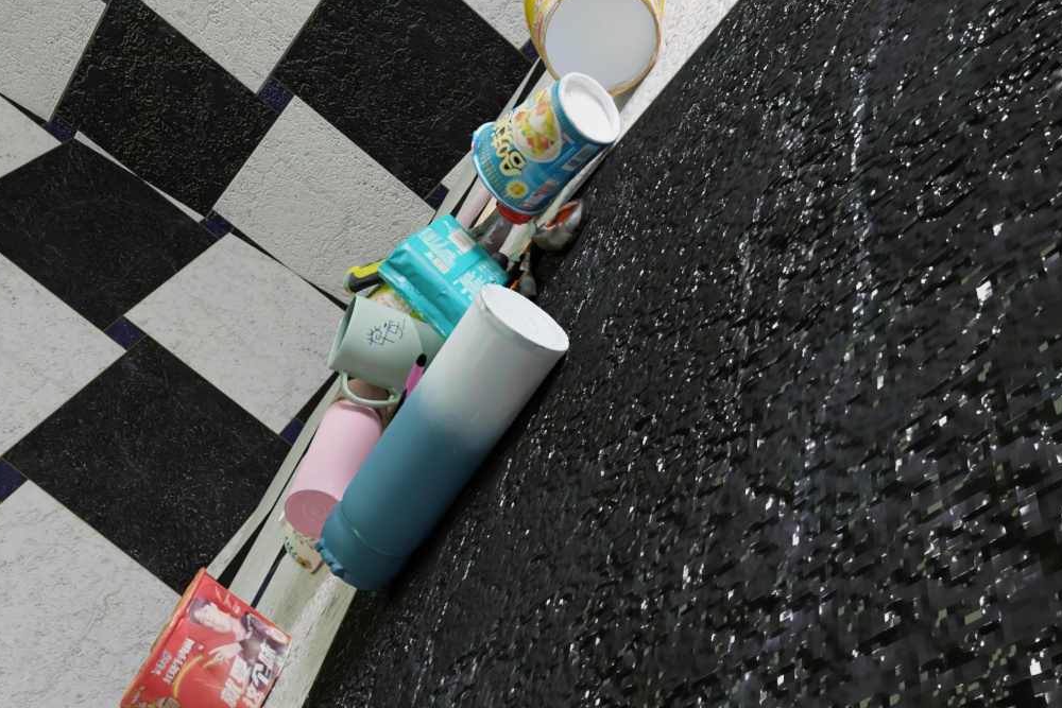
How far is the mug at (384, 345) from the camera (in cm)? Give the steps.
Opposite edges: (398, 309), (357, 404)
Real span across the view ~ 10.9 cm
Span in pixels = sqrt((398 - 357)**2 + (404 - 309)**2) = 103 px
Focal length ~ 970 px
Distance from the camera = focal length * real span / span in pixels = 970 * 10.9 / 103 = 102.7 cm
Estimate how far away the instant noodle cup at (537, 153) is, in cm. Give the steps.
Opposite edges: (487, 189), (598, 82)
Real span across the view ~ 13.9 cm
Span in pixels = sqrt((598 - 487)**2 + (189 - 82)**2) = 154 px
Distance from the camera = focal length * real span / span in pixels = 970 * 13.9 / 154 = 87.6 cm
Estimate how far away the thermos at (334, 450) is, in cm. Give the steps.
Opposite edges: (375, 386), (290, 525)
Real span across the view ~ 16.9 cm
Span in pixels = sqrt((375 - 290)**2 + (525 - 386)**2) = 163 px
Distance from the camera = focal length * real span / span in pixels = 970 * 16.9 / 163 = 100.6 cm
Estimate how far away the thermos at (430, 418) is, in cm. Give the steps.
Opposite edges: (535, 303), (340, 577)
Real span across the view ~ 21.4 cm
Span in pixels = sqrt((535 - 340)**2 + (577 - 303)**2) = 336 px
Distance from the camera = focal length * real span / span in pixels = 970 * 21.4 / 336 = 61.8 cm
